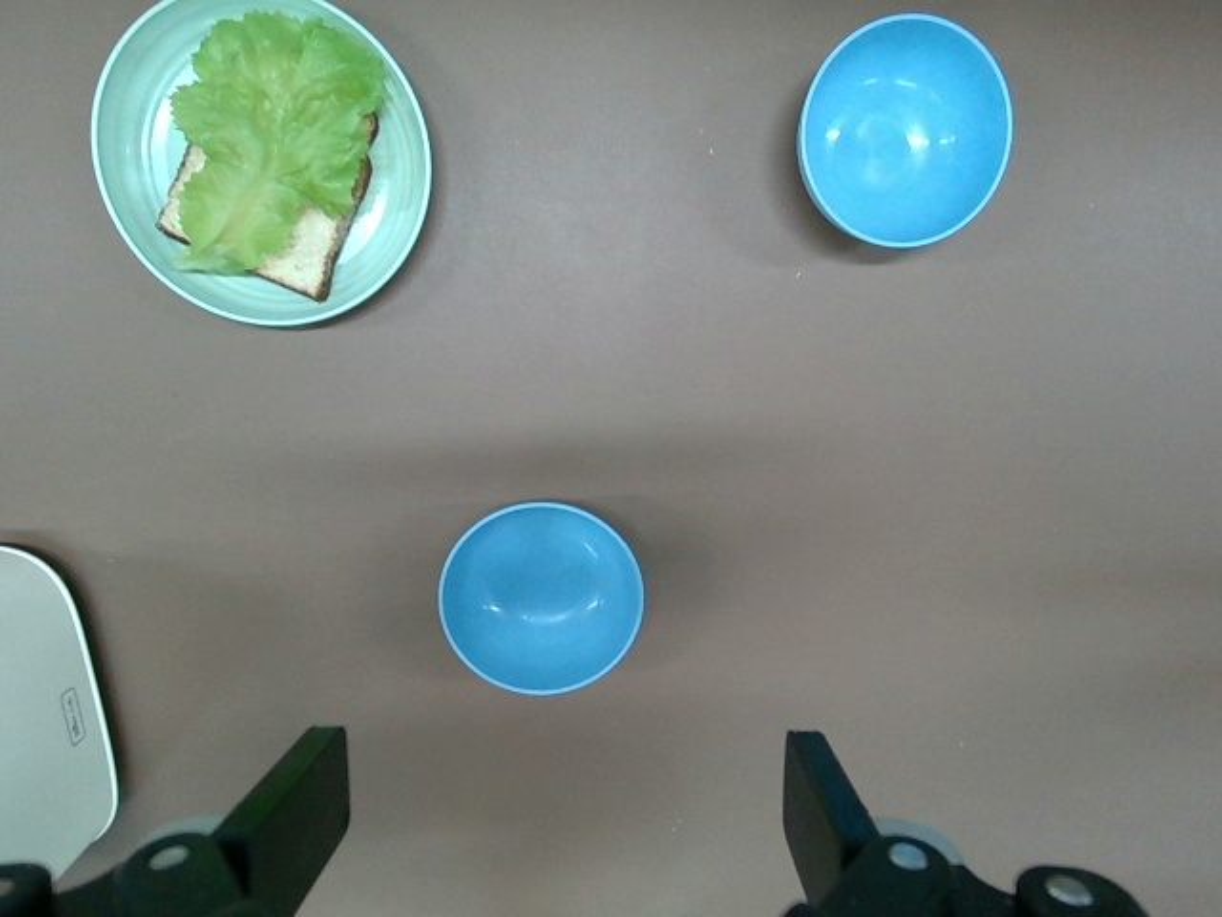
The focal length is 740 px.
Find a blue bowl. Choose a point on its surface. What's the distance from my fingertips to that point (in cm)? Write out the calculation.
Where the fingertips would meet: pixel (570, 746), depth ≈ 16.4 cm
Blue bowl: pixel (541, 597), depth ≈ 53.6 cm
Ahead = object depth − fingertip depth = 53.6 − 16.4 = 37.2 cm
Right of the fingertips ≈ -4.4 cm
Down from the fingertips ≈ 3.2 cm
Total distance = √(ahead² + right² + down²) = √(37.2² + (-4.4)² + 3.2²) = 37.6 cm
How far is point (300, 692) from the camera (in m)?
0.546
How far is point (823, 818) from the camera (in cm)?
12.0
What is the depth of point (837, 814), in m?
0.117
